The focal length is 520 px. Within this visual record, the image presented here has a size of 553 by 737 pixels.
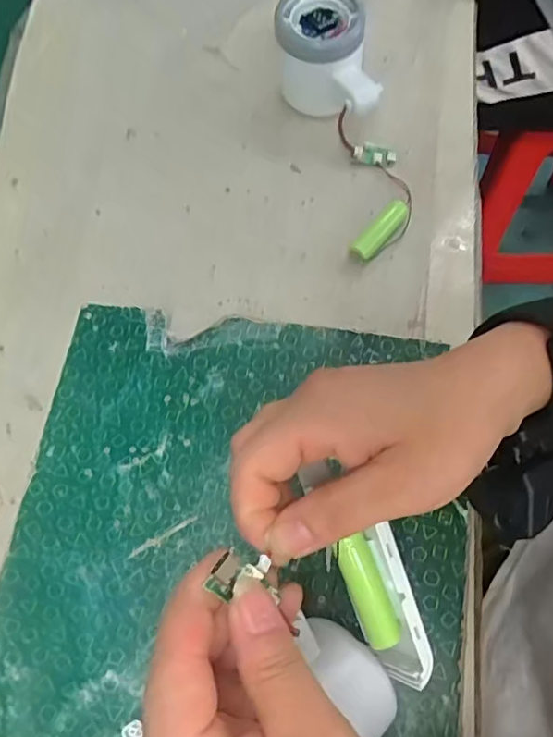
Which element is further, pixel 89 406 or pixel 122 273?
pixel 122 273

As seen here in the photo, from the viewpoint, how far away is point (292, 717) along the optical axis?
130 mm

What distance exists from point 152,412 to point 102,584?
0.098 m

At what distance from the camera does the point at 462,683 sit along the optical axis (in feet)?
0.747

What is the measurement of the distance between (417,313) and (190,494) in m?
0.174

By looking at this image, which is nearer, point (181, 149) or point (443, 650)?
point (443, 650)

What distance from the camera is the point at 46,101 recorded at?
423 millimetres

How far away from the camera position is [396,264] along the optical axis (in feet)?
1.136

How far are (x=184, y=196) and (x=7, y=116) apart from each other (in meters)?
0.146

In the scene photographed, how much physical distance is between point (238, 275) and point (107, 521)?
0.170 metres

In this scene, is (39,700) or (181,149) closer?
(39,700)

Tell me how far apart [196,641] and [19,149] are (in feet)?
1.246

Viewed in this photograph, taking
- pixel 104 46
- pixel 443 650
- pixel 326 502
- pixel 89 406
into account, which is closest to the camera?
pixel 326 502

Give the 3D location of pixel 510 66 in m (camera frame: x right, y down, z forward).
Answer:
(0.295, -0.371, 0.696)

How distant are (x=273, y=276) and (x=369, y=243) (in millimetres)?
64

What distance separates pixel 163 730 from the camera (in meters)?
0.124

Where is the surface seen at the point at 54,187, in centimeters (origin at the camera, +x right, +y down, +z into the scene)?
(-14.8, -11.8, 39.0)

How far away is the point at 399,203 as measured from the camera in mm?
351

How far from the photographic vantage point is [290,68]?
386 mm

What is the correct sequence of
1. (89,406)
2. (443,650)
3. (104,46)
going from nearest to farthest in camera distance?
(443,650), (89,406), (104,46)

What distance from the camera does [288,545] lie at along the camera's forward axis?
0.170 m

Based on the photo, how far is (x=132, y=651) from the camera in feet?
0.829

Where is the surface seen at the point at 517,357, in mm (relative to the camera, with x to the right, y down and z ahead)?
(88, -4, 186)
